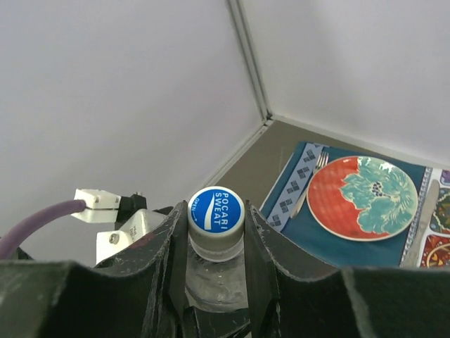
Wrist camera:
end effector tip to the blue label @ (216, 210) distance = 0.02m
